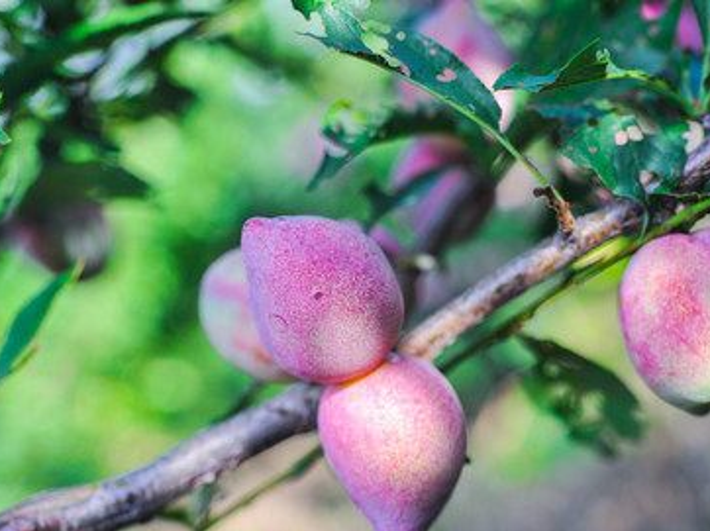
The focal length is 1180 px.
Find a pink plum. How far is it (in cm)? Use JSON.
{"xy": [395, 445], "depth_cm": 30.0}
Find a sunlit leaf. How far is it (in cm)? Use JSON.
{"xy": [28, 326], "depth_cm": 34.2}
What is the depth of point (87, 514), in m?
0.314
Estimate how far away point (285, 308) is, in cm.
29.6
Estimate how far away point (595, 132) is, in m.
0.312
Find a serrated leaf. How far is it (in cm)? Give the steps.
Pixel: (412, 61)
Endpoints: (320, 12), (499, 108)
Apparent size = √((499 − 320)² + (108 − 12)²) = 203 px
Actual size ≈ 5.2 cm
Depth = focal length × actual size ÷ apparent size = 1180 × 5.2 ÷ 203 = 30.2 cm
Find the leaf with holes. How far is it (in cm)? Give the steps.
Pixel: (377, 132)
Endpoints: (328, 140), (471, 124)
Apparent size = √((471 − 328)² + (140 − 124)²) = 144 px
Actual size ≈ 4.3 cm
Depth = focal length × actual size ÷ apparent size = 1180 × 4.3 ÷ 144 = 35.2 cm
